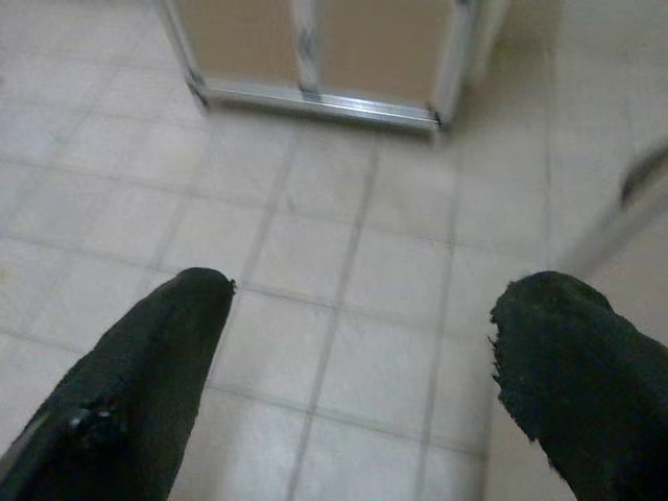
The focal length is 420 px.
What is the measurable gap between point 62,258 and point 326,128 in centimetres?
64.9

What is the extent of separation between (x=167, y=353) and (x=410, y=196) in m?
0.864

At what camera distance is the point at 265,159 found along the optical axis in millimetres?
982

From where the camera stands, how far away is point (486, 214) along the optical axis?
872 mm

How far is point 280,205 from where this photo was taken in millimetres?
922

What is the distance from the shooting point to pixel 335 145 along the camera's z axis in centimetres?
98.2

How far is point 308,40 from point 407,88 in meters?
0.234

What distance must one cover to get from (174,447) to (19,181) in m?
1.207

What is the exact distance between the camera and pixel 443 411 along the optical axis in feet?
2.302

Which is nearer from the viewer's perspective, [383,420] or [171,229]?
[383,420]

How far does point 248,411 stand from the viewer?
0.724 m

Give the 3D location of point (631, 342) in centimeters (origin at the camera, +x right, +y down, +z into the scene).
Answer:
(4.7, 1.5, 6.7)

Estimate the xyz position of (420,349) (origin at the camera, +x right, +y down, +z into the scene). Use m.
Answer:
(0.154, 0.186, 0.758)

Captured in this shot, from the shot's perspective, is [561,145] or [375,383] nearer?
[375,383]

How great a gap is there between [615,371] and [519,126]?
1014 millimetres

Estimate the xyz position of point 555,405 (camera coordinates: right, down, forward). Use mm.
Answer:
(41, 29, 77)

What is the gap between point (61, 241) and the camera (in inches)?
36.27

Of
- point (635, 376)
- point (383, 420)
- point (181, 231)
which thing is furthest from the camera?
point (181, 231)

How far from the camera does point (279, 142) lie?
3.283 ft

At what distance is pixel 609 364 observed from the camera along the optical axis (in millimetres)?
67

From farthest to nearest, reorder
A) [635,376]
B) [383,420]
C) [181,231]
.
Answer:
[181,231]
[383,420]
[635,376]

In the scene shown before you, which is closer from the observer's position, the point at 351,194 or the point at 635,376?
the point at 635,376

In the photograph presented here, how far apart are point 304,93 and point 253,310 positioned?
0.526m
